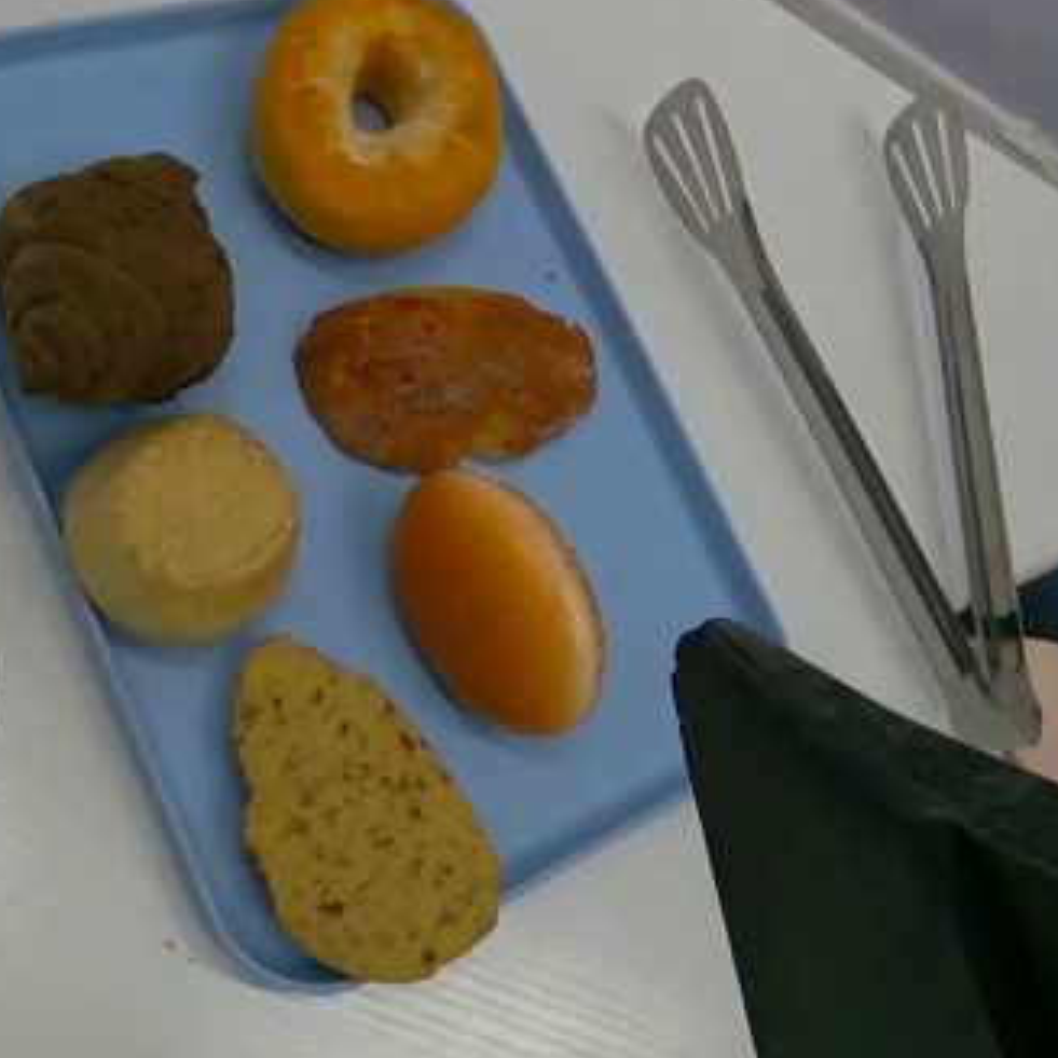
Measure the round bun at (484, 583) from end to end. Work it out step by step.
Physical span ≈ 8.3 cm
Edges: (417, 486), (579, 720)
Span in pixels = √((579 − 417)² + (720 − 486)²) = 285 px
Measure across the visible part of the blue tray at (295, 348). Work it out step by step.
Physical span ≈ 30.8 cm
Edges: (129, 15), (555, 866)
Span in pixels = √((555 − 129)² + (866 − 15)²) = 952 px
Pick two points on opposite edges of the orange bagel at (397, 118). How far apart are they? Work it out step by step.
Physical span ≈ 8.3 cm
Edges: (253, 118), (503, 118)
Span in pixels = 503 − 253 = 250 px
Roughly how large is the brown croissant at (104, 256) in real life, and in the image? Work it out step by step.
Physical span ≈ 6.8 cm
Edges: (81, 173), (147, 403)
Span in pixels = √((147 − 81)² + (403 − 173)²) = 239 px
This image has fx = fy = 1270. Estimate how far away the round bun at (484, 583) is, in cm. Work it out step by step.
Depth = focal length × physical span ÷ span in pixels = 1270 × 8.3 ÷ 285 = 37.0 cm
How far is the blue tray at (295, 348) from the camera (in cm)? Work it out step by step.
Depth = focal length × physical span ÷ span in pixels = 1270 × 30.8 ÷ 952 = 41.1 cm
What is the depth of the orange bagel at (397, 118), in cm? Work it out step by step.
Depth = focal length × physical span ÷ span in pixels = 1270 × 8.3 ÷ 250 = 42.2 cm
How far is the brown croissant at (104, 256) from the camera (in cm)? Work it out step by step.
Depth = focal length × physical span ÷ span in pixels = 1270 × 6.8 ÷ 239 = 36.1 cm
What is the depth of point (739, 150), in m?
0.518
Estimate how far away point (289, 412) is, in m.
0.402
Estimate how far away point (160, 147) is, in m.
0.416
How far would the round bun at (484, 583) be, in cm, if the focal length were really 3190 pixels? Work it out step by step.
Depth = focal length × physical span ÷ span in pixels = 3190 × 8.3 ÷ 285 = 92.9 cm
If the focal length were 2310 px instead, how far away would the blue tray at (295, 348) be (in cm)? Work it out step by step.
Depth = focal length × physical span ÷ span in pixels = 2310 × 30.8 ÷ 952 = 74.7 cm
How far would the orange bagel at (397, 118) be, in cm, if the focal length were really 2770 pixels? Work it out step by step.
Depth = focal length × physical span ÷ span in pixels = 2770 × 8.3 ÷ 250 = 92.0 cm
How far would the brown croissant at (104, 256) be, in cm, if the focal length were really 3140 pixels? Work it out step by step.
Depth = focal length × physical span ÷ span in pixels = 3140 × 6.8 ÷ 239 = 89.3 cm
